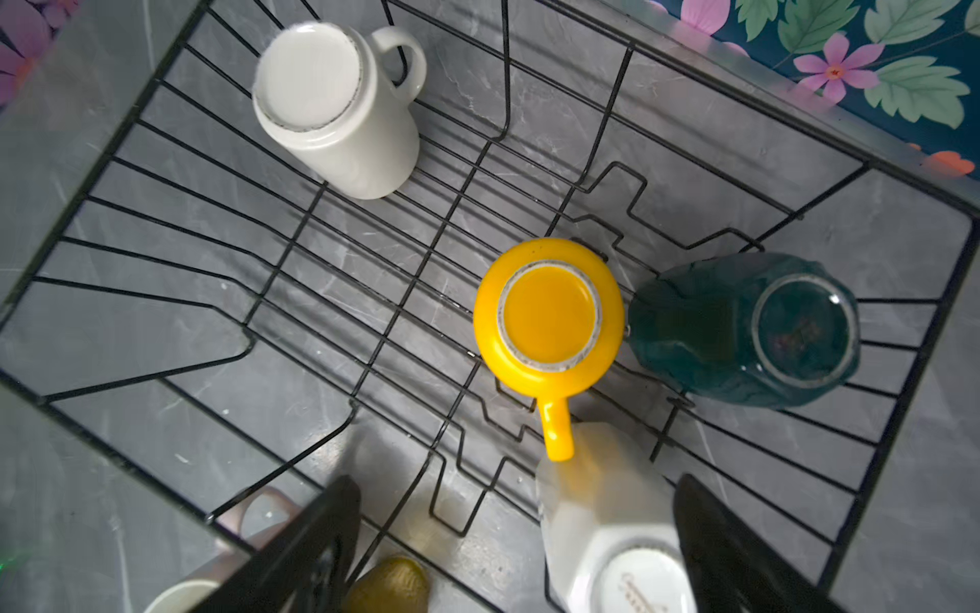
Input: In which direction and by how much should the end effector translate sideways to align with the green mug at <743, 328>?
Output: Right 104 mm
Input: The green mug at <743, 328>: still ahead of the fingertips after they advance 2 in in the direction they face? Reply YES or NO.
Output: YES
